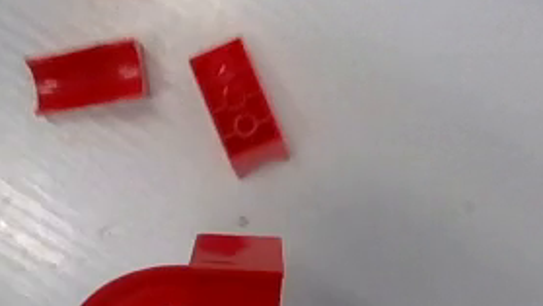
the small red lego seen at <252, 139> longest dimension:
1.3 inches
width (the small red lego seen at <252, 139>):
0.6 inches
